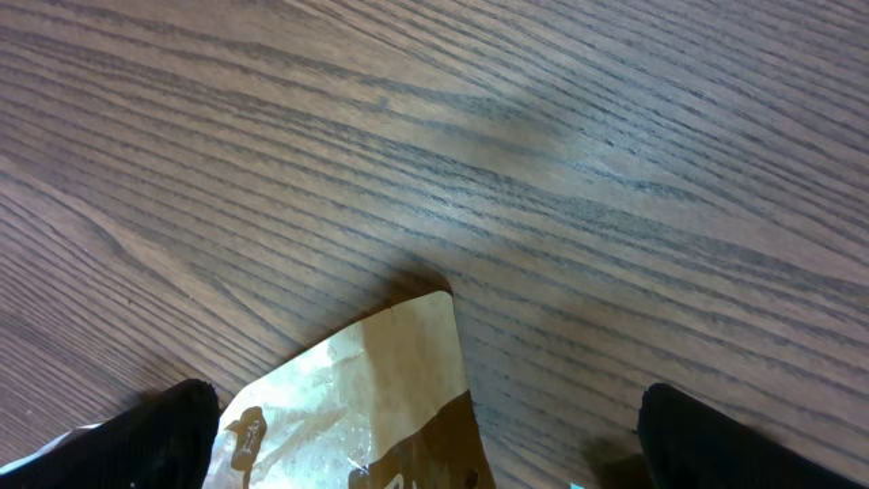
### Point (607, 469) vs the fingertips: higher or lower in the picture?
Lower

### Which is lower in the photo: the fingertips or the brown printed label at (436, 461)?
The brown printed label at (436, 461)

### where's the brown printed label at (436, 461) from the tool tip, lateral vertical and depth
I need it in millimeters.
Right by 2mm, then down by 64mm, then forward by 37mm

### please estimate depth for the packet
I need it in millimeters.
About 143mm

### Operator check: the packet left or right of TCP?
Left

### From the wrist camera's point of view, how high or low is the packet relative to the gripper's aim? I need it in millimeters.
Down by 41mm

